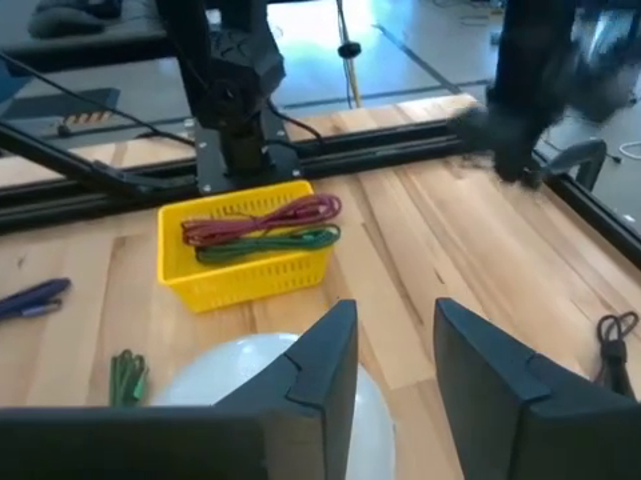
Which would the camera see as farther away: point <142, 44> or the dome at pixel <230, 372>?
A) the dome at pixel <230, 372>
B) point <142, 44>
B
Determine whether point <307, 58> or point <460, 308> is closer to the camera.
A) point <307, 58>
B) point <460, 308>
B
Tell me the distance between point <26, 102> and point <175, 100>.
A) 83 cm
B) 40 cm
A
